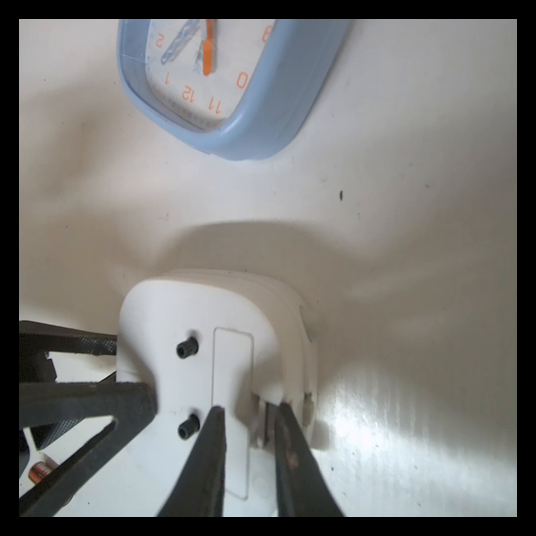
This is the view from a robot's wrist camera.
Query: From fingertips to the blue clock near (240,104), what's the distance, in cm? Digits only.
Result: 10.2
